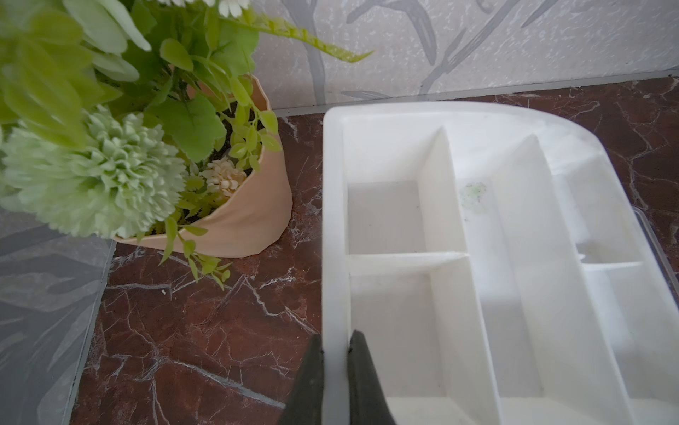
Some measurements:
Determine how far the end effector tips are from the potted plant at (x=142, y=149). Use centimetres. Number only.
12.1
fingers to the plant pot at (x=246, y=225) how far
Use centimetres. Number only.
18.2
Tell me the sideways offset of the white organizer at (x=491, y=272) relative to the end effector. Use centimetres. Number only. Use signs: + is left.
-10.2
